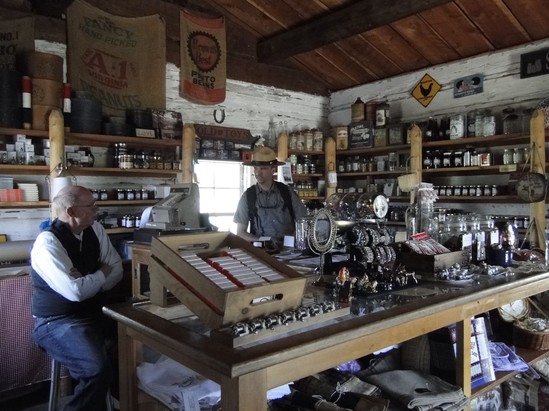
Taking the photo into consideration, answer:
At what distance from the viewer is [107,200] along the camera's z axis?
439 cm

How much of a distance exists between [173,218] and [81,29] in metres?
2.53

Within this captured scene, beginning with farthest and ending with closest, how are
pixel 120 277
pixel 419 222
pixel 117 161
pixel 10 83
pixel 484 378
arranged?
pixel 117 161, pixel 10 83, pixel 120 277, pixel 419 222, pixel 484 378

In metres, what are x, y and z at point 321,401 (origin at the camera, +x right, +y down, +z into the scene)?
(0.16, 0.68, 1.53)

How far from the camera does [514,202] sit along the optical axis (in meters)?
4.86

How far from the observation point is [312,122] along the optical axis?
6.85 m

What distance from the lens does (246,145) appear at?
598 cm

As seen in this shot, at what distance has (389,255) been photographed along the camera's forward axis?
2.09m

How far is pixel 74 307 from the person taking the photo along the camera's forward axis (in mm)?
2613

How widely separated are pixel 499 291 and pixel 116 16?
4.65 metres

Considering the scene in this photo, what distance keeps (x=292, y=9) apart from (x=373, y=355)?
4427mm

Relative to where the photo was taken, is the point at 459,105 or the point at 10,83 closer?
the point at 10,83

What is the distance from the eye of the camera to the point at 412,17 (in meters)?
4.85

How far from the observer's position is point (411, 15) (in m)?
4.45

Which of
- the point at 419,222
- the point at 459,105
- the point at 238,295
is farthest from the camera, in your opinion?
the point at 459,105

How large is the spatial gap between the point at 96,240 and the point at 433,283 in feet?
7.00

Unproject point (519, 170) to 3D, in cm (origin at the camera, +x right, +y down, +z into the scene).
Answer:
(258, -37, 465)

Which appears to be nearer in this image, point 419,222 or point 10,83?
point 419,222

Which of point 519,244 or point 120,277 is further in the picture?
point 519,244

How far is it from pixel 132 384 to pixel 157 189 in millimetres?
3386

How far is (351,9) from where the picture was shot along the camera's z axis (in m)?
4.78

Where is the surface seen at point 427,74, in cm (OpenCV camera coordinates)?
(200, -172, 577)

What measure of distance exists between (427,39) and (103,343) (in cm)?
476
